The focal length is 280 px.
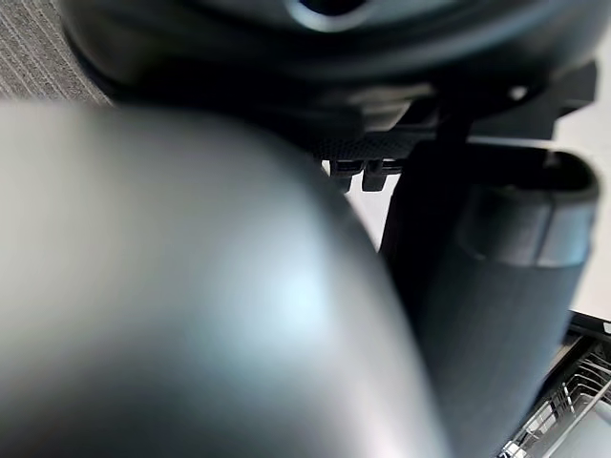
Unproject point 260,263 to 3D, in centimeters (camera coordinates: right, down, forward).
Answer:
(-1.1, 0.4, 5.2)

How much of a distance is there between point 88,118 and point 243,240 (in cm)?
4.9

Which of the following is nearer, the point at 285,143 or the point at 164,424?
the point at 164,424

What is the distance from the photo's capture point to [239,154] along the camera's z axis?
60 millimetres

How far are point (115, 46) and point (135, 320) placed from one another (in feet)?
0.148

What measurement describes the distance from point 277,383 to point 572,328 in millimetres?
472

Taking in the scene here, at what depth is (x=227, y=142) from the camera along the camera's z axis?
0.061 metres

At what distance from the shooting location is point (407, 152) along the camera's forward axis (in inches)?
2.91

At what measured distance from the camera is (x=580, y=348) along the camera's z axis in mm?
366

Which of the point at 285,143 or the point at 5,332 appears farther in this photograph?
the point at 285,143

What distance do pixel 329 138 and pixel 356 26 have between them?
24 mm

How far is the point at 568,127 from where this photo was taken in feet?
0.753

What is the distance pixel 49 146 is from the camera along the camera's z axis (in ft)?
0.218

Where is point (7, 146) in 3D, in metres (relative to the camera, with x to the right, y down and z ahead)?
(-0.075, -0.023, 0.067)

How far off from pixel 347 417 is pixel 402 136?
2.31 inches

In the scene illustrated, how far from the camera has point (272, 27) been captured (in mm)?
41

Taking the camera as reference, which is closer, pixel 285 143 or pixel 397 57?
pixel 397 57

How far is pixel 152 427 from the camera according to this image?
4.6 cm

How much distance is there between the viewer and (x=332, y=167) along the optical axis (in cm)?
10.2

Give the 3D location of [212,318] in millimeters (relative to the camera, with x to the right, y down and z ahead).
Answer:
(-18, 13, 49)

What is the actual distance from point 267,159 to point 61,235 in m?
0.042
